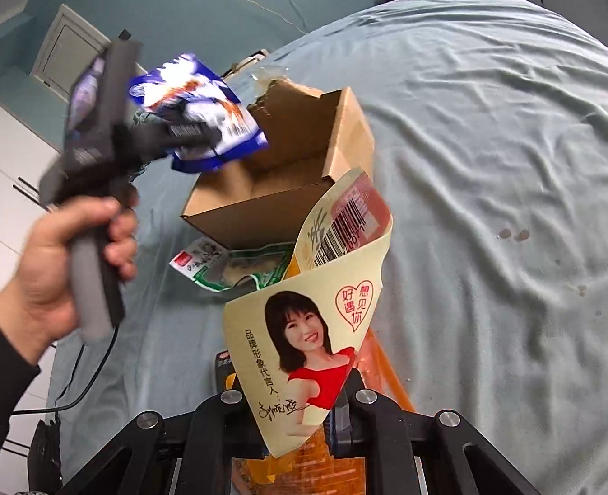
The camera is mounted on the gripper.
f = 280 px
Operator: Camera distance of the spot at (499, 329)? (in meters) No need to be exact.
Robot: In camera coordinates, the spot at (499, 329) has a depth of 0.15 m.
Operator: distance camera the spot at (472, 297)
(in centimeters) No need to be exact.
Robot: The distance from the camera to the spot at (472, 297) is 18 cm.
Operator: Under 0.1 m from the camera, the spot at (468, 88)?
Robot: No.
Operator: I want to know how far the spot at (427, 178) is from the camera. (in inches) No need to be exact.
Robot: The spot at (427, 178) has a depth from the camera of 10 in.
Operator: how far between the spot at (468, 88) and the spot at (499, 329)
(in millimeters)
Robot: The real-world distance between the spot at (468, 88) and the spot at (499, 329) is approximately 288 mm.
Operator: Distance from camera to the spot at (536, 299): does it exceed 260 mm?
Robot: No.
